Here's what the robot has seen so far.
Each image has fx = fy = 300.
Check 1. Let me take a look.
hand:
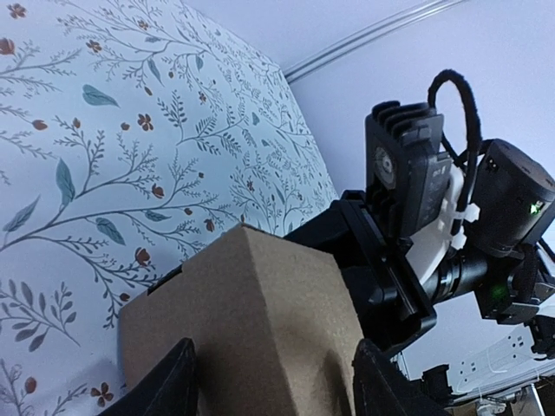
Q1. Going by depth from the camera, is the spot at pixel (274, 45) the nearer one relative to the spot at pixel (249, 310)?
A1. Nope

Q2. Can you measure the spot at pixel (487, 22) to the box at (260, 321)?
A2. Approximately 0.833 m

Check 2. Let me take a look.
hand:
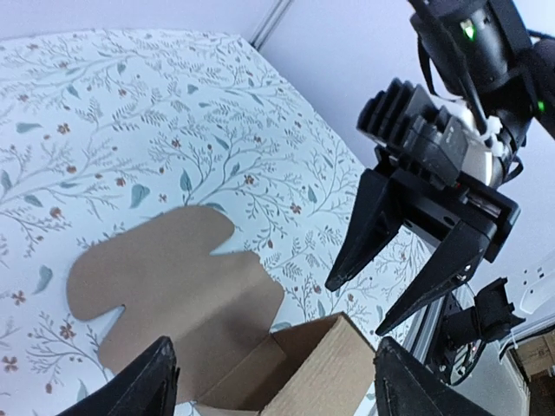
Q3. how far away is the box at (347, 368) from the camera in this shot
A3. Approximately 0.184 m

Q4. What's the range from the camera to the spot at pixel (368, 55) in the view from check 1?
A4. Approximately 0.651 m

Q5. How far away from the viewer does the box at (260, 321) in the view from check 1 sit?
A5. Approximately 0.088 m

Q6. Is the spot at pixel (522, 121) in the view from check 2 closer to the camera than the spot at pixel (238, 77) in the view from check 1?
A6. Yep

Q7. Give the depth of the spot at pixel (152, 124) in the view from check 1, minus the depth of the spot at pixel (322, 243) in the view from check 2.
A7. -0.173 m

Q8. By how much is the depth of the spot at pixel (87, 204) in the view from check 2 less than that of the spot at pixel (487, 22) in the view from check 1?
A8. 0.258 m

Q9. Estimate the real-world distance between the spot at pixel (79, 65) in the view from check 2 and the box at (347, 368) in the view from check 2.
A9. Approximately 0.482 m

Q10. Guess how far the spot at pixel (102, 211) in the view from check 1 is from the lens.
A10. Approximately 0.158 m

